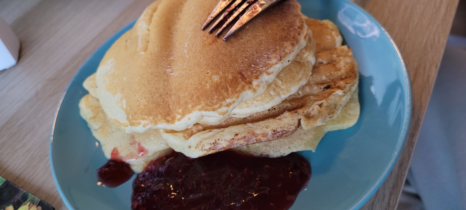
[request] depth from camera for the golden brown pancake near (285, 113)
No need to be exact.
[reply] 0.18 m
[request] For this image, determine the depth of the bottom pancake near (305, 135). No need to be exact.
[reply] 0.19 m
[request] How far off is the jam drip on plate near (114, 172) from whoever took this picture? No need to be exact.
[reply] 0.20 m
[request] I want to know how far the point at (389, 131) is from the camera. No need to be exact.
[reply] 0.17 m
